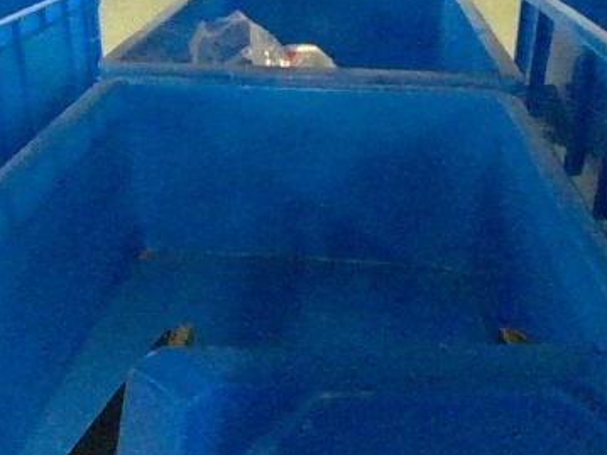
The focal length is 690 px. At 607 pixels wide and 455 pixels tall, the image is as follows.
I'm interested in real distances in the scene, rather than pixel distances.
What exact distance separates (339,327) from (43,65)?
1.750 ft

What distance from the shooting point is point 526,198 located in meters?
0.415

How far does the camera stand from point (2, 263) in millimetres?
367

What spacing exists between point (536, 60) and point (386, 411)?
2.833 ft

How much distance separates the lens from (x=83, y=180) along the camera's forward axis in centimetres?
47.4

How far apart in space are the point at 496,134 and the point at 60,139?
0.308m

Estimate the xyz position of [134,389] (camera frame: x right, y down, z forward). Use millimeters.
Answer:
(-18, 17, 71)

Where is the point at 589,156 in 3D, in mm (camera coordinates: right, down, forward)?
(288, -72, 692)

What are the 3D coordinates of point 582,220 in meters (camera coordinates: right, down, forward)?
(0.138, -0.004, 0.341)

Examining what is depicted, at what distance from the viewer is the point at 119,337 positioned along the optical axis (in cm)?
50.1

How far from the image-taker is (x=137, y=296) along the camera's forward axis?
1.790ft

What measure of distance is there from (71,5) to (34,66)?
0.434 ft

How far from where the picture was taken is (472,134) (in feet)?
1.727

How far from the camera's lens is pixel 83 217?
0.476m

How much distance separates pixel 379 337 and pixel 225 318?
0.387 ft

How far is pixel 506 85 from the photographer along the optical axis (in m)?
0.530

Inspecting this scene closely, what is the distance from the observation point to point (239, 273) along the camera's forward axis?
1.890 feet

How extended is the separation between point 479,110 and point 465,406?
0.481m
